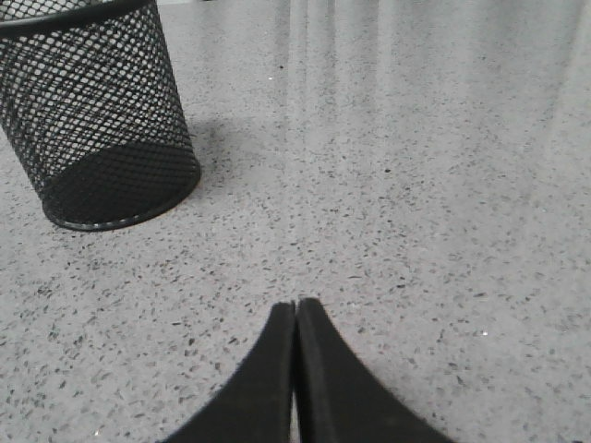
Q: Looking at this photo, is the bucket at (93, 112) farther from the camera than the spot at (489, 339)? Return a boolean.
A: True
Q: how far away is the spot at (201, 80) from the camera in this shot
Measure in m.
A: 0.360m
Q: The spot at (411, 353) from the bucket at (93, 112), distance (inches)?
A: 6.2in
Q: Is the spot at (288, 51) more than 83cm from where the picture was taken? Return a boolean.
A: False
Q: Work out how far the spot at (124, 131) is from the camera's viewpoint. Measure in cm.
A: 19.8cm
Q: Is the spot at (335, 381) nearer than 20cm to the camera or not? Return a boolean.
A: True
